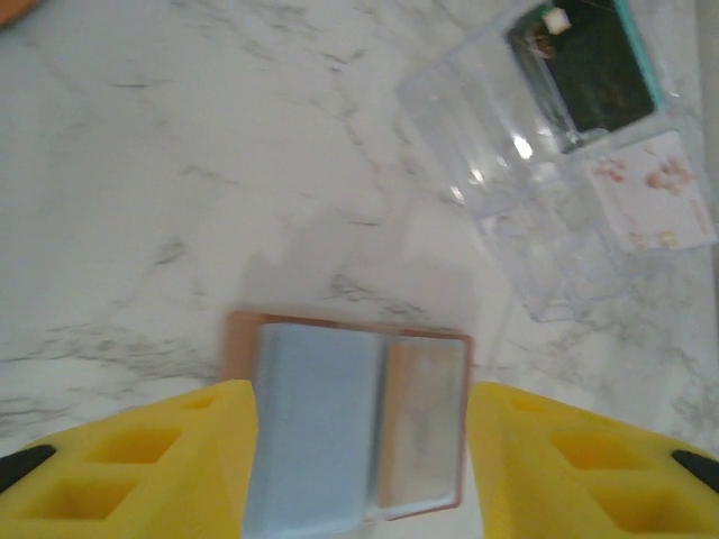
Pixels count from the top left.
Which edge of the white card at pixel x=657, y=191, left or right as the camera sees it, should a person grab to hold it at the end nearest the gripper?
left

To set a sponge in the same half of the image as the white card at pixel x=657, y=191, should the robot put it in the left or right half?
right

